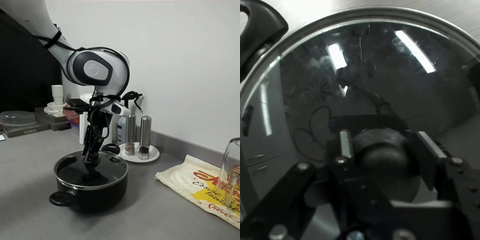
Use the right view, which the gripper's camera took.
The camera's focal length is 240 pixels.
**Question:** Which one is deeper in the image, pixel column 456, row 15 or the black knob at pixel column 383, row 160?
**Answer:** Pixel column 456, row 15, it's more distant.

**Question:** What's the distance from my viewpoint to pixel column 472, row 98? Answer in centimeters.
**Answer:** It's 20.8 cm away.

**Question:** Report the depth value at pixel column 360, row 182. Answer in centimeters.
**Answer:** Approximately 10.2 cm.

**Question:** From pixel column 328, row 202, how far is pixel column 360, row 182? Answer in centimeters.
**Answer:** It's about 2.8 cm.

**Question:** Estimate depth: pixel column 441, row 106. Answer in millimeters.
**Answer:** It's about 209 mm away.

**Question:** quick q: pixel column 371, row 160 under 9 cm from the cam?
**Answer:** no

